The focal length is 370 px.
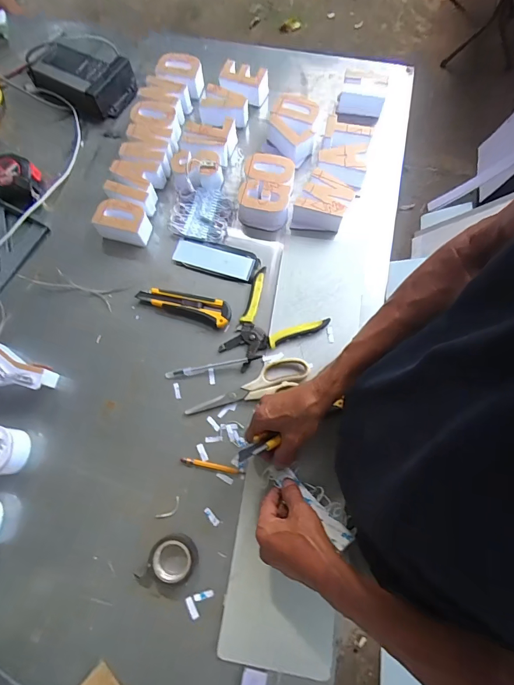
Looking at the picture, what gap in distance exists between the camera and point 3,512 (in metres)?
0.53

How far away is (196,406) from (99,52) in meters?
0.70

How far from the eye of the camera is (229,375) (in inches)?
22.40

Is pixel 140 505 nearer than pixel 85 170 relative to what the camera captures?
Yes

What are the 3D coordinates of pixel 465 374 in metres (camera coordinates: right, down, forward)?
(0.154, 0.024, 0.274)

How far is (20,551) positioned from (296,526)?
39.7 cm

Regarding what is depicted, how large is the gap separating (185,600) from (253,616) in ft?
0.29

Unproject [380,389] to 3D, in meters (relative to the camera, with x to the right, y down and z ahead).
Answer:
(0.124, 0.047, 0.372)

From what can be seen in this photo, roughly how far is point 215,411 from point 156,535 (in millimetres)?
182

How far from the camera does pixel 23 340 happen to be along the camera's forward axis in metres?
0.60

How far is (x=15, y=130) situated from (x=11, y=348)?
0.44m

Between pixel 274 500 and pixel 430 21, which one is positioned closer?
pixel 274 500

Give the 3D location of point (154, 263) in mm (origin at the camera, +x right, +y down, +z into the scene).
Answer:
(-173, -134, 630)

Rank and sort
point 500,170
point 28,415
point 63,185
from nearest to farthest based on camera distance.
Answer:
point 28,415 < point 63,185 < point 500,170

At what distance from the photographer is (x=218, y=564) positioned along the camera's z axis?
19.36 inches

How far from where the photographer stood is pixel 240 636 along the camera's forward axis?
1.514 ft

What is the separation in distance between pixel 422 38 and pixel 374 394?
7.620 feet

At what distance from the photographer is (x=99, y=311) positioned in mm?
607

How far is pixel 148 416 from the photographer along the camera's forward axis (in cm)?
56.6

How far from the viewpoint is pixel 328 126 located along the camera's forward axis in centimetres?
65.4

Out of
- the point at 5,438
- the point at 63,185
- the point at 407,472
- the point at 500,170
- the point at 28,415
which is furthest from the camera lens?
the point at 500,170

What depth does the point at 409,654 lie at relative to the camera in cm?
32.5

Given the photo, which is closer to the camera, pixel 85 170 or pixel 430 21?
pixel 85 170
